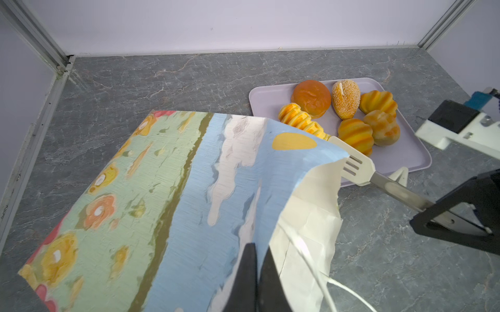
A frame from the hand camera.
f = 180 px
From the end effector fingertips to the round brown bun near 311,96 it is 374 mm.
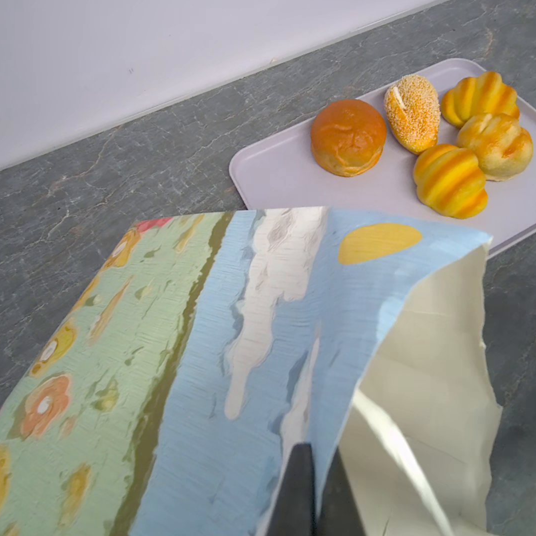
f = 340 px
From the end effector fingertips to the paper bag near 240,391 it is 81 mm.
